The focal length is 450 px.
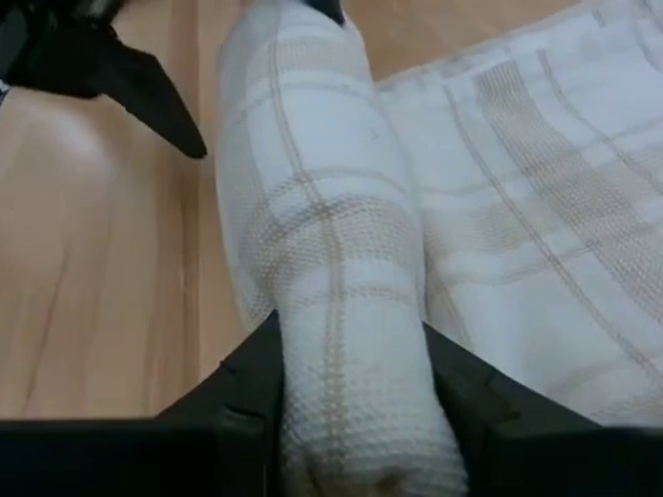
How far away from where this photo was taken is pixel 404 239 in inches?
3.73

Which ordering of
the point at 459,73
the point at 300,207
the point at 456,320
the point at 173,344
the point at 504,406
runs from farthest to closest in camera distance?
1. the point at 459,73
2. the point at 173,344
3. the point at 456,320
4. the point at 300,207
5. the point at 504,406

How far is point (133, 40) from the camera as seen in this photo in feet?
0.898

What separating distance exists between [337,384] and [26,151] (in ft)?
0.748

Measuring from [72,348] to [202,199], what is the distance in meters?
0.069

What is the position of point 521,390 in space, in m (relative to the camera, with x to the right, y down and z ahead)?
(0.029, 0.022, 0.070)

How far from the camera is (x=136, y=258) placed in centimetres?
16.0

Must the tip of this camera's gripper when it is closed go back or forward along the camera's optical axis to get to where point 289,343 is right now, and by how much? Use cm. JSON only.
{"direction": "back", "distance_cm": 2.8}

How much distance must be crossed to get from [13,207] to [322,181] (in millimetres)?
175

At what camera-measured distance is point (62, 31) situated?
17.4 cm

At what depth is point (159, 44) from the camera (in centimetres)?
26.3

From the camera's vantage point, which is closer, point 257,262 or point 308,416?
point 308,416

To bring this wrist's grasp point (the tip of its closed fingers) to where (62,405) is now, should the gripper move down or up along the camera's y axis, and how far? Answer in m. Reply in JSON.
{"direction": "down", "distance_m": 0.030}

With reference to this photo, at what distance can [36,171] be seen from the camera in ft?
0.681

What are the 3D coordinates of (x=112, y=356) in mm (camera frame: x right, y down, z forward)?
(-70, 35, 140)

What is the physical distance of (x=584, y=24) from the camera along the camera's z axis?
170mm

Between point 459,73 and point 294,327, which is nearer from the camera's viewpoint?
point 294,327

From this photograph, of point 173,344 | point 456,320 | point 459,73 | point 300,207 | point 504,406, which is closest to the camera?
point 504,406

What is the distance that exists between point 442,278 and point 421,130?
0.208 ft

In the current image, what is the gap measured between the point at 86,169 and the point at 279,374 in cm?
17.4

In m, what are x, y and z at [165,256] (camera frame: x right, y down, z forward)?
(-0.060, 0.003, 0.158)

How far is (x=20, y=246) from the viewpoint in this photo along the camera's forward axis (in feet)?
0.590

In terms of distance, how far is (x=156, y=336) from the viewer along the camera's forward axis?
0.140 meters

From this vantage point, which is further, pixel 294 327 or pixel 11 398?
pixel 11 398

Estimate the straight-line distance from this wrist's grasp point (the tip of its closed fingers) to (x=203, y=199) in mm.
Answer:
88

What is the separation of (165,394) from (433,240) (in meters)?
0.090

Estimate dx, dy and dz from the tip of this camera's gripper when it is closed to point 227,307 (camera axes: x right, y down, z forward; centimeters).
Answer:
(-3.6, -0.1, 3.1)
